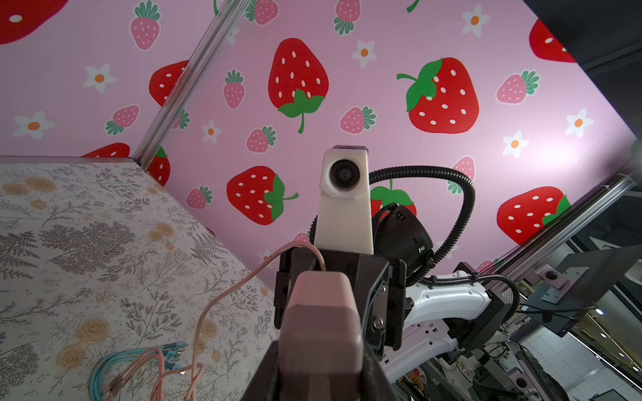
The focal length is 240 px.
The camera sees the spot at pixel (191,106) at a depth of 28.2 inches.
The spot at pixel (191,334) appears at a camera distance of 17.4 inches.
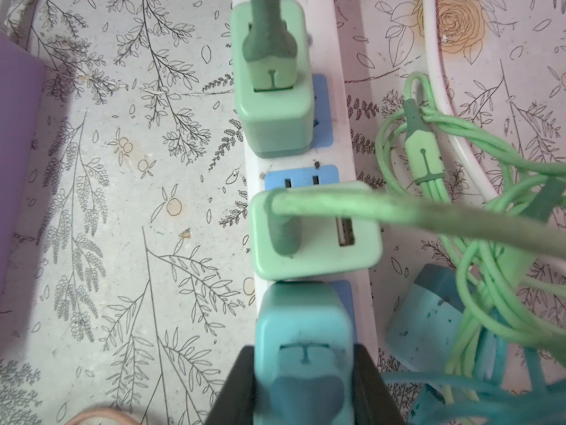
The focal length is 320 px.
The camera sees the spot at pixel (183,254) at a depth of 6.8 inches.
The spot at pixel (234,286) appears at a camera distance of 6.7 inches.
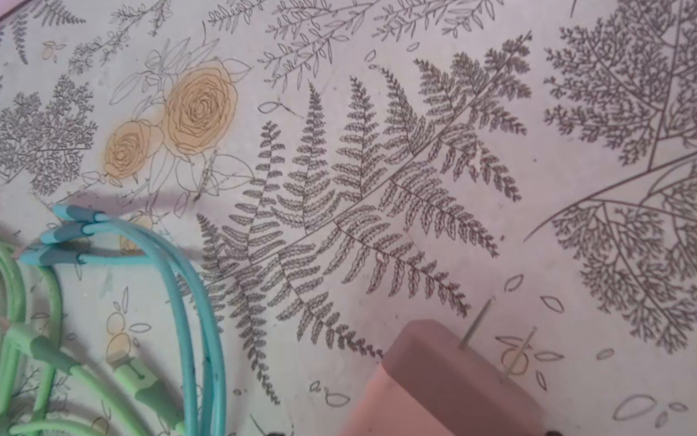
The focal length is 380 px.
The camera sees the spot at pixel (280,7) at a depth of 7.0 inches.
The spot at pixel (67,202) appears at a camera distance of 8.1 inches.
